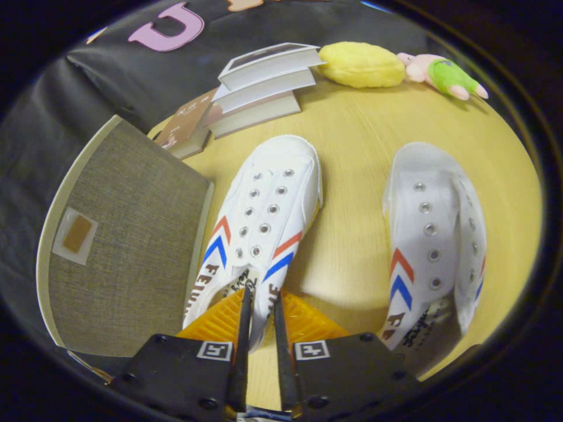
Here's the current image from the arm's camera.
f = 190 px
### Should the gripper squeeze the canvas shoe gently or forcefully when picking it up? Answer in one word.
Gently

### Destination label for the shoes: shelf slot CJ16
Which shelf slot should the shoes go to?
Shelf slot CJ16

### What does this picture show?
A gripper reaches toward a pair of white shoes with red and blue stripes on a wooden surface, with a grey woven-textured object, a stack of books and soft toys around them.

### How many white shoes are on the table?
There are two white shoes.

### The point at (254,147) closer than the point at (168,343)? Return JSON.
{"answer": false}

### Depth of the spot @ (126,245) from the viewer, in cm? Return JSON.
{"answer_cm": 12.7}

